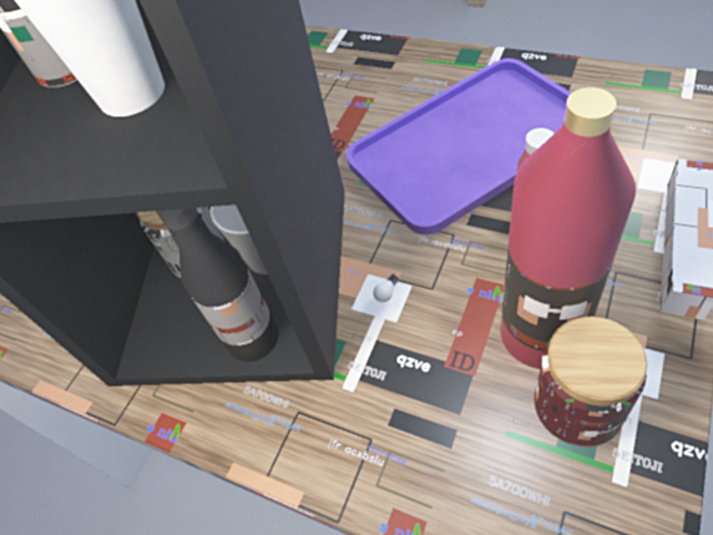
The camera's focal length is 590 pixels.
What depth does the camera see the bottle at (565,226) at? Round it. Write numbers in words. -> Forty-three centimetres.
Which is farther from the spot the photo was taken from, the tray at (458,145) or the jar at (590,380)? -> The tray.
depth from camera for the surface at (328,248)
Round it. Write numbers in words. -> Sixty-six centimetres.
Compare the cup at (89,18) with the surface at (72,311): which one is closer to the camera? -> The cup at (89,18).
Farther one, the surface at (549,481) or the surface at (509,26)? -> The surface at (509,26).
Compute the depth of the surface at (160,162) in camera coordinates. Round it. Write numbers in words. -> Forty-two centimetres.
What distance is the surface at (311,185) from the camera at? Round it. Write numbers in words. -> Fifty-eight centimetres.
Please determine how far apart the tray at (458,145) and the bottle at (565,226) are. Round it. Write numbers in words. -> Forty-one centimetres.
